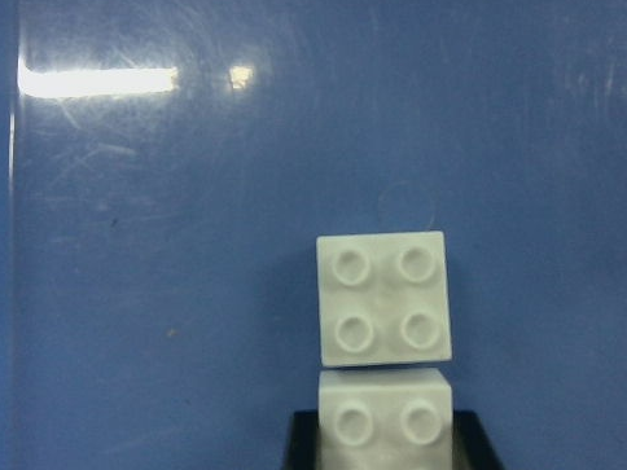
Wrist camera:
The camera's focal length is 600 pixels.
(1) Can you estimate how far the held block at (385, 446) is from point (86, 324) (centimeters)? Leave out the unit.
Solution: 8.6
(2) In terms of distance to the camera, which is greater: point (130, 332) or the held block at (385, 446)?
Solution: point (130, 332)
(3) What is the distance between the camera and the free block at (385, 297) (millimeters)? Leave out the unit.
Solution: 146
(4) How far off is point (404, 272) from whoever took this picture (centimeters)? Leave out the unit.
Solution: 14.5
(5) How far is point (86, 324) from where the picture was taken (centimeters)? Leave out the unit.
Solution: 16.6
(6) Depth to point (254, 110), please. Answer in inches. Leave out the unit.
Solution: 6.8
